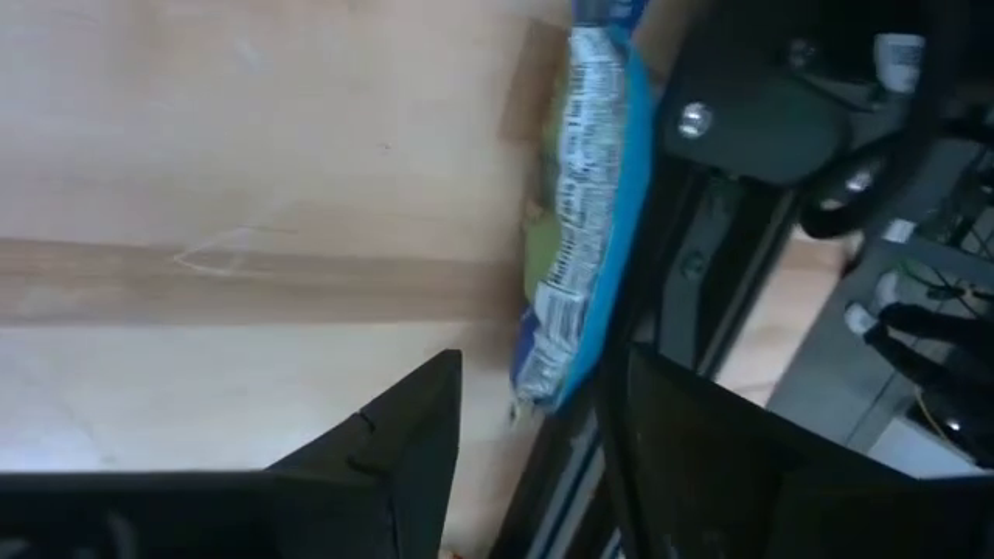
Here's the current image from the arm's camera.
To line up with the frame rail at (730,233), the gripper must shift right.
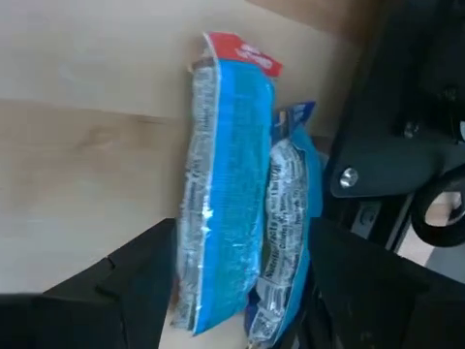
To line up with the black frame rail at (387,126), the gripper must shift right.
